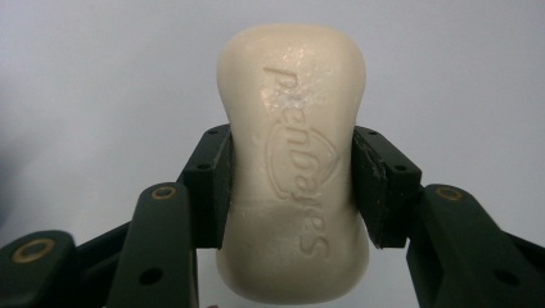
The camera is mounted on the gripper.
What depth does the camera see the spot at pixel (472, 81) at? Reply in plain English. The depth is 203 millimeters.
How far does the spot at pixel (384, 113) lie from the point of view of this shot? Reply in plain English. The spot at pixel (384, 113) sits about 194 millimeters away.
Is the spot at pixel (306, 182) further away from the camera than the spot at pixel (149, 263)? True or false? True
